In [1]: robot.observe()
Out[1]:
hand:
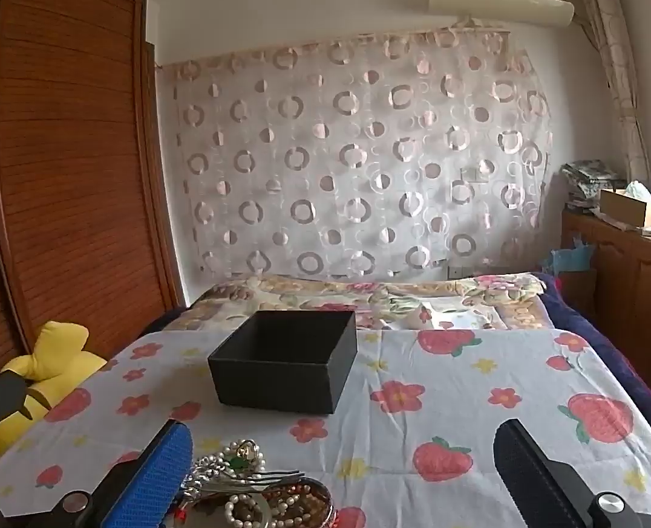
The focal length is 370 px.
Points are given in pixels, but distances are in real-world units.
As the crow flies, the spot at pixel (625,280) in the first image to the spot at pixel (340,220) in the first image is 5.2 feet.
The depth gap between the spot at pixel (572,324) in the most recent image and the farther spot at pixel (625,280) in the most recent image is 1.1 feet.
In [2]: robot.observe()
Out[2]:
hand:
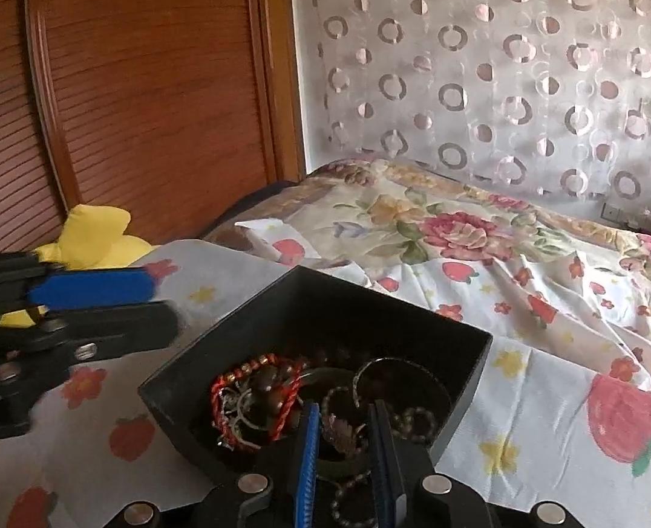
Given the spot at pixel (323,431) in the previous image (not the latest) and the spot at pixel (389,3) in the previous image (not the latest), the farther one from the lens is the spot at pixel (389,3) in the previous image (not the latest).
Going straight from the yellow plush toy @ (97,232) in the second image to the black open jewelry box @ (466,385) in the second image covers 2.0 feet.
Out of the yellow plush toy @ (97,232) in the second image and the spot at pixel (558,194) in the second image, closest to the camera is the yellow plush toy @ (97,232) in the second image.
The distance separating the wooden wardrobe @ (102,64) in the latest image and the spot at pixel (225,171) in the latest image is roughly 1.7 feet.
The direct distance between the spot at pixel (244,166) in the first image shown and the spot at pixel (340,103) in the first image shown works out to 2.2 feet.
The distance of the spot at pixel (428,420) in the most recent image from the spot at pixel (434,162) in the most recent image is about 6.2 feet.
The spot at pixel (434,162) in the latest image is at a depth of 6.2 feet.
